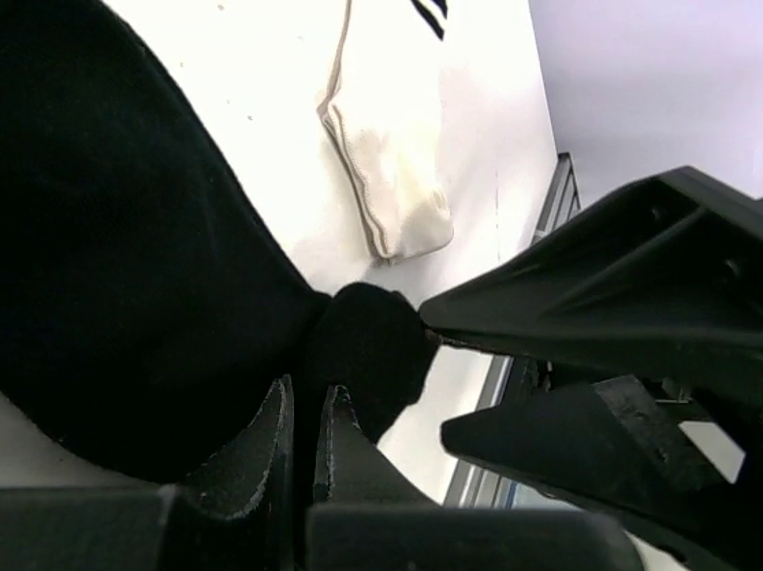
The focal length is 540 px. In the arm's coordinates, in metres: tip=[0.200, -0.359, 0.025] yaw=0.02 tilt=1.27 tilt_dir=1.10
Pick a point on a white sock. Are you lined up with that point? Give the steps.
White sock: at (382, 105)
Spot straight below the gripper: (281, 394)
Offset right in the image ≈ 0.061 m
Offset up in the image ≈ 0.120 m
Image right, in the arm's axes = (cos(yaw), sin(yaw)) = (cos(0.02), sin(0.02)) = (1.000, 0.020)
Image up, in the arm's axes = (-sin(yaw), cos(yaw)) = (-0.020, 1.000)
Move = offset right * image right + offset up * image up = 0.061 * (1.000, 0.020) + 0.120 * (-0.020, 1.000) = (0.059, 0.121) m
Goal = tip + move = (0.200, -0.359) + (0.059, 0.121) = (0.259, -0.238) m
Length of the move = sqrt(0.059^2 + 0.121^2) = 0.135 m
Lined up (within 0.02 m)? 0.135 >= 0.02, so no
